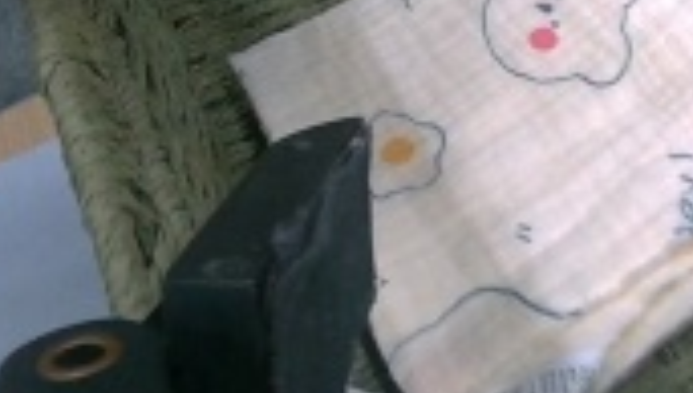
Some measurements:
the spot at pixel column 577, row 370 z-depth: 20 centimeters
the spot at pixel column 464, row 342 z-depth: 22 centimeters
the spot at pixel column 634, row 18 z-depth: 25 centimeters
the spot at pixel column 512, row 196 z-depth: 24 centimeters
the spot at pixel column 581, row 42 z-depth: 25 centimeters
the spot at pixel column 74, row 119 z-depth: 16 centimeters
